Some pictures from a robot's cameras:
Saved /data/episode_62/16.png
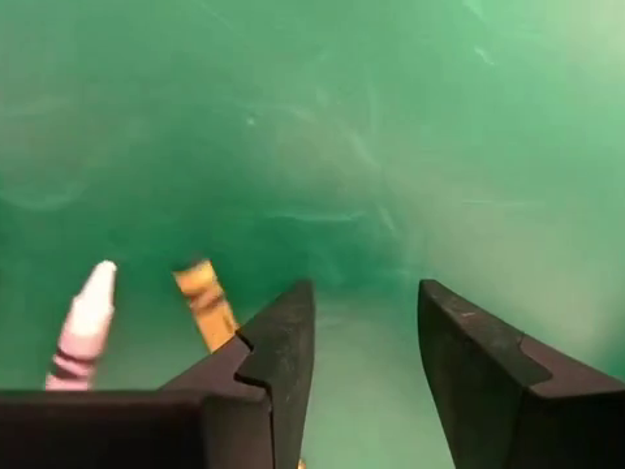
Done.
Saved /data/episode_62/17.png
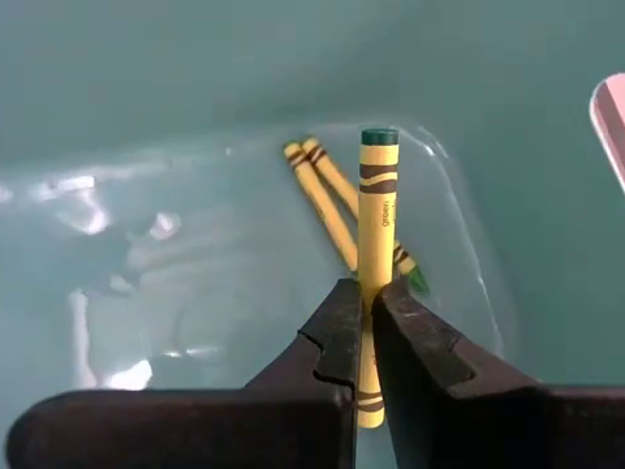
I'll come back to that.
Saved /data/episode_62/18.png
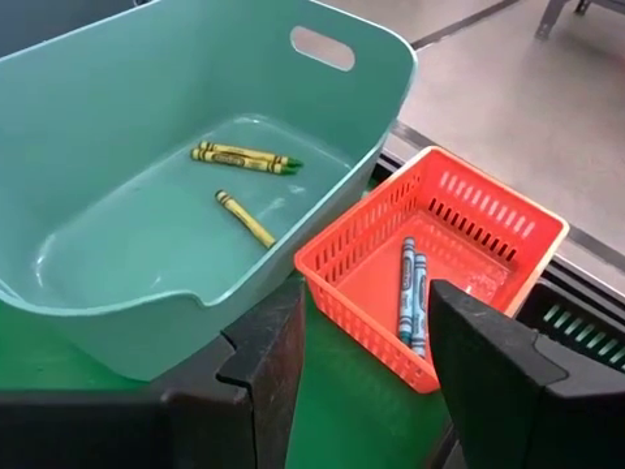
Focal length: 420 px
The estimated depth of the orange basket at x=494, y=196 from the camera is 29.6 cm.
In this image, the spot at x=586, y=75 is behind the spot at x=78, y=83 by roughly 189.8 cm.
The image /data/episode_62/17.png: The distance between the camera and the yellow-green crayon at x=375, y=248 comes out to 9.6 cm.
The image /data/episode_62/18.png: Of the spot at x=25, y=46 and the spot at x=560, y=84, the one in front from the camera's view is the spot at x=25, y=46.
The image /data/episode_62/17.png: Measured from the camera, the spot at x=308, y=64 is 16.2 cm away.
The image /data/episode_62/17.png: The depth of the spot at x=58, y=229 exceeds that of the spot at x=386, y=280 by 8.4 cm.
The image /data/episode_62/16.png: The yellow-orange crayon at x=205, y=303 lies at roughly 10.5 cm from the camera.
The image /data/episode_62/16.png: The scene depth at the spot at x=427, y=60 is 10.9 cm.
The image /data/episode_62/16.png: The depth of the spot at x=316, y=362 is 11.9 cm.
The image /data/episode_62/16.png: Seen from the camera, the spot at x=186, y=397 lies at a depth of 3.6 cm.
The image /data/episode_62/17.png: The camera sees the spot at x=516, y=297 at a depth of 18.2 cm.
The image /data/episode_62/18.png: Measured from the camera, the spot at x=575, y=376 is 5.9 cm away.
